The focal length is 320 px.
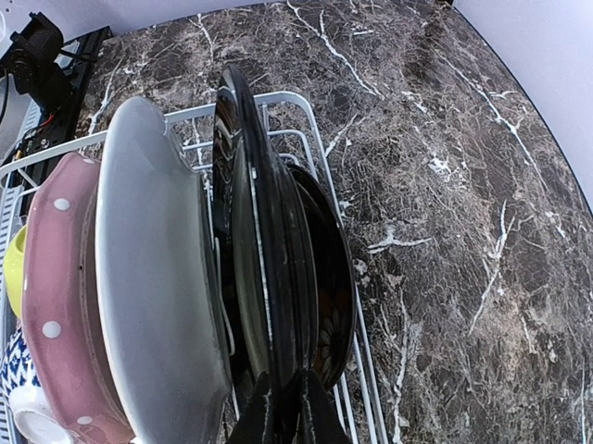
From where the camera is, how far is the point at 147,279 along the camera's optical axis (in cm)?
9.4

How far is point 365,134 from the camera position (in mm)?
354

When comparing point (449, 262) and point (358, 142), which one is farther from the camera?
point (358, 142)

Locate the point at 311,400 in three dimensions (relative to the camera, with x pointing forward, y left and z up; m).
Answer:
(0.073, -0.006, -0.046)

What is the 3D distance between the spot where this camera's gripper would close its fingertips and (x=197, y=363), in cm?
4.2

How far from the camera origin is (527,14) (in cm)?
35.0

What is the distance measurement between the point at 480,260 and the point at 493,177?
0.377ft

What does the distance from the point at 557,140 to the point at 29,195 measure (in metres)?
0.796

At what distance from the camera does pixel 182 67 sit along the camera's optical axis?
1.336 feet

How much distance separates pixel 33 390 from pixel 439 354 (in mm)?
331

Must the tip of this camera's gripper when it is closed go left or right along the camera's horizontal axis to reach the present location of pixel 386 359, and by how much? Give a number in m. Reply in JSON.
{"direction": "right", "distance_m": 0.089}

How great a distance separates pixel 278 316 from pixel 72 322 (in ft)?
0.294

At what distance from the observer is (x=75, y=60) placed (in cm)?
42.1

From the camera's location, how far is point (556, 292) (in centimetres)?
27.4

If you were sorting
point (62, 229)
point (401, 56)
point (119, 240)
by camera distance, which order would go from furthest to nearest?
point (401, 56)
point (62, 229)
point (119, 240)

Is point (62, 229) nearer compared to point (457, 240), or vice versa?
point (62, 229)

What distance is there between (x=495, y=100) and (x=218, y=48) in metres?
0.427

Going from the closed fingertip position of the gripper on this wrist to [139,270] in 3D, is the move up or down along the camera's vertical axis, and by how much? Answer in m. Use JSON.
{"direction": "up", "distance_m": 0.037}

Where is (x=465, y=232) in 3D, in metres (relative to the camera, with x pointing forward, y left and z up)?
(0.305, -0.191, -0.011)

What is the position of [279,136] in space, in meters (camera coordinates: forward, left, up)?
(0.353, 0.010, 0.098)

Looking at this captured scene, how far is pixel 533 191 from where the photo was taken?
0.325 m

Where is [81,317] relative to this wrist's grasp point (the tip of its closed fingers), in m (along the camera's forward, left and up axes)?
(0.012, 0.084, 0.013)

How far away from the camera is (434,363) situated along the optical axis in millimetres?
256

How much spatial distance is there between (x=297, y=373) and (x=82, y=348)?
91 mm

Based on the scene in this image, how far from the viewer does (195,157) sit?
1.126 ft

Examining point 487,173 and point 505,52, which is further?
point 505,52

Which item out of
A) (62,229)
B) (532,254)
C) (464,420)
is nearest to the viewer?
(62,229)
